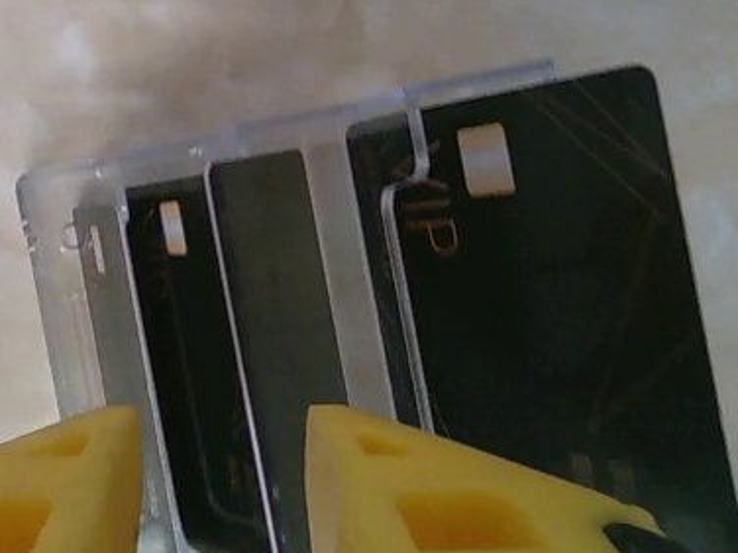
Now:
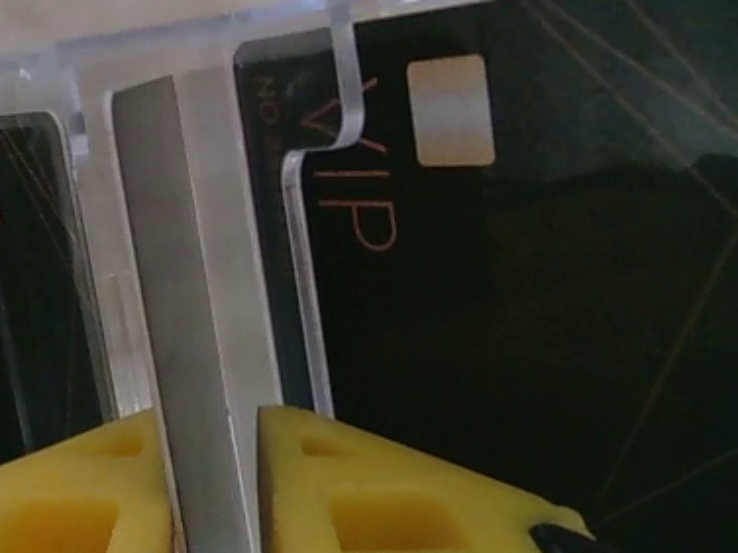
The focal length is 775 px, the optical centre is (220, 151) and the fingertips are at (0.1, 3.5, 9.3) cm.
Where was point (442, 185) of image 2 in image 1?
[485, 208]
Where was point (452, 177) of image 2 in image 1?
[491, 203]
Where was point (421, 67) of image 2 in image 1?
[465, 132]
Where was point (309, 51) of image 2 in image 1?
[394, 127]
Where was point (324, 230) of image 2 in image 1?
[410, 242]
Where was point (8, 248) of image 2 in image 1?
[186, 274]
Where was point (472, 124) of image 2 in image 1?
[499, 166]
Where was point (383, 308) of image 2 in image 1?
[451, 292]
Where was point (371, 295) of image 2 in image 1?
[442, 284]
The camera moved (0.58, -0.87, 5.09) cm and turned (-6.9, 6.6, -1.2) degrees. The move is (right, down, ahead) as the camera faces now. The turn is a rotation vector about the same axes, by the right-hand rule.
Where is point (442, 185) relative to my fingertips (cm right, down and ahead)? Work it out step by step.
In image 1: (485, 208)
Lens distortion: small
With the camera's turn undone = (485, 208) rotated by (6.9, -6.6, 1.2) degrees = (388, 119)
Disparity in y = 119 - 185 = -66 px
Pixels from centre = 119 - 151 = -32 px
Depth = (focal length · move down - pixels from centre · move ahead) / disparity = (775 · (-0.87) - (-32) · 5.09) / (-66) = (-674.25 - (-162.88)) / (-66) = -511.37 / (-66) = 7.7 cm
Right of the camera = (x - centre x) · depth / focal length = (442 - 220) · 7.7 / 775 = 2.2 cm
Down from the camera = (y - centre y) · depth / focal length = (185 - 151) · 7.7 / 775 = 0.3 cm
Offset = (right, down, depth) - fingertips = (2.2, 0.3, 7.7) - (0.1, 3.5, 9.3) = (2.1, -3.2, -1.6) cm
Is that point where the fingertips would close? no
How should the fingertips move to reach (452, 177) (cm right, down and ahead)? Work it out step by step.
In image 1: (491, 203)
Lens distortion: small
With the camera's turn undone = (491, 203) rotated by (6.9, -6.6, 1.2) degrees = (394, 114)
Disparity in y = 114 - 177 = -63 px
Pixels from centre = 114 - 151 = -37 px
Depth = (focal length · move down - pixels from centre · move ahead) / disparity = (775 · (-0.87) - (-37) · 5.09) / (-63) = (-674.25 - (-188.33)) / (-63) = -485.92 / (-63) = 7.7 cm
Right of the camera = (x - centre x) · depth / focal length = (452 - 220) · 7.7 / 775 = 2.3 cm
Down from the camera = (y - centre y) · depth / focal length = (177 - 151) · 7.7 / 775 = 0.3 cm
Offset = (right, down, depth) - fingertips = (2.3, 0.3, 7.7) - (0.1, 3.5, 9.3) = (2.2, -3.2, -1.6) cm
Is that point where the fingertips would close? no
